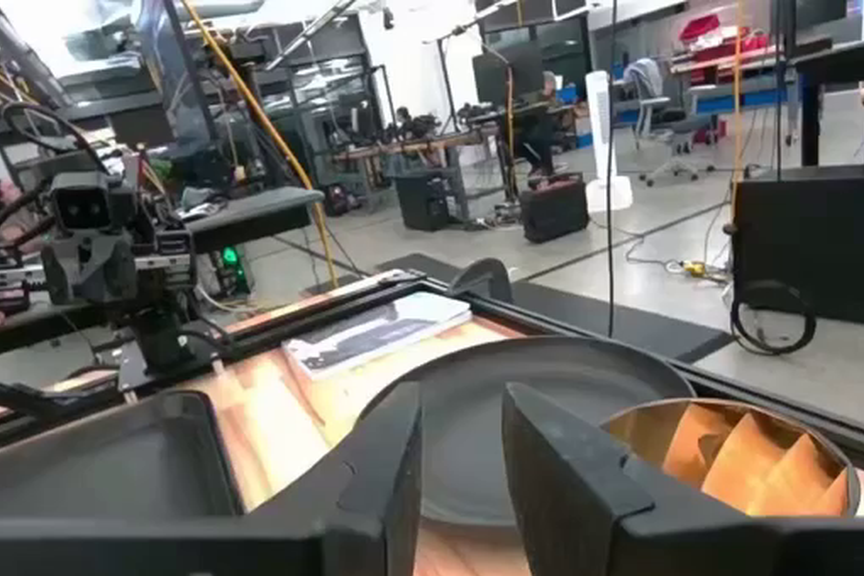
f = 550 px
State the distance between the gripper fingertips and the round plate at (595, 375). (Unit: centimetres) Leave out the unit.

41.8

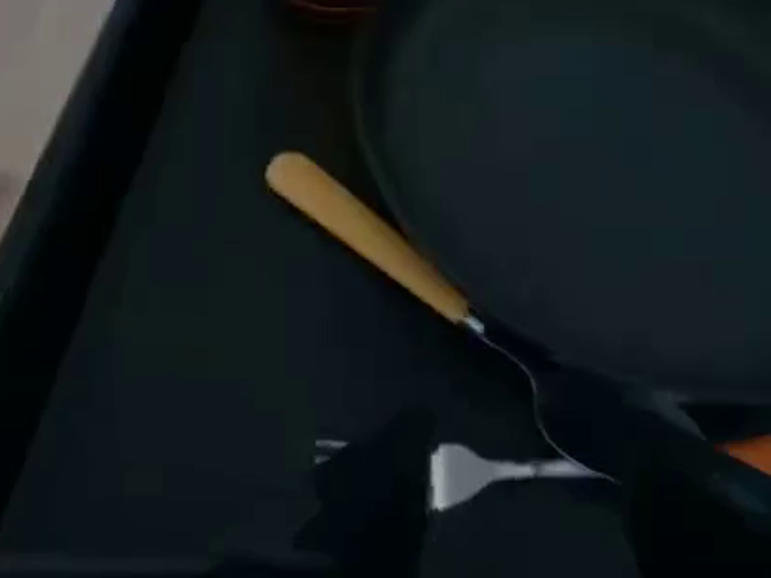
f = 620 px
State the distance between the gripper fingertips and the handle at (297, 178). (Unit: centimetres) Leave out the unit.

16.3

